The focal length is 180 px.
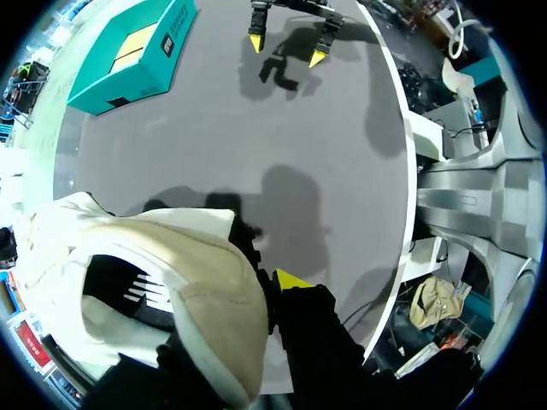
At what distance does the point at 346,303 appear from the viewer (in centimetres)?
38.7

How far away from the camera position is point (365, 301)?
39.1 cm

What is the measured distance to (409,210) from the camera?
378 mm

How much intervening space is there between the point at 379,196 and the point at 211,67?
1.652ft

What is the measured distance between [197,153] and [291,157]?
19.0 cm

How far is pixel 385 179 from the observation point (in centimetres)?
36.5

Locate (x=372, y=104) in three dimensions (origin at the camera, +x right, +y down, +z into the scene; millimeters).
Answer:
(264, -251, 348)

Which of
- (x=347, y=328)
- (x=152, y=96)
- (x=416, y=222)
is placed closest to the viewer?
(x=152, y=96)

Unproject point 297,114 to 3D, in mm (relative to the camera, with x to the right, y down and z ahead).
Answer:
(65, -190, 344)

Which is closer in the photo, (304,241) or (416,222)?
(304,241)

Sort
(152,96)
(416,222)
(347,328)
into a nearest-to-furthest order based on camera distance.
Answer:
(152,96)
(347,328)
(416,222)

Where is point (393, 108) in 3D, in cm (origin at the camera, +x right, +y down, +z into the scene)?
(34.4, -26.0, 35.1)

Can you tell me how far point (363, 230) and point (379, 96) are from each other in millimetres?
352

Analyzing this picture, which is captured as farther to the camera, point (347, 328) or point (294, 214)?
point (347, 328)

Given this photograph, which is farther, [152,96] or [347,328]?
[347,328]

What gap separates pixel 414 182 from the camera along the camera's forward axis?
374 millimetres

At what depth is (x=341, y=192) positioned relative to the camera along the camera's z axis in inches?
14.26

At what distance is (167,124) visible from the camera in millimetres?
333

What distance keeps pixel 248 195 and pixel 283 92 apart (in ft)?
0.775

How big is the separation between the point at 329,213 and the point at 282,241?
0.114 meters

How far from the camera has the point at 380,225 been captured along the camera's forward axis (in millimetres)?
373

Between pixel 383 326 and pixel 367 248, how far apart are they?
13.61 inches

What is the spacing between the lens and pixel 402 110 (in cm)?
35.4
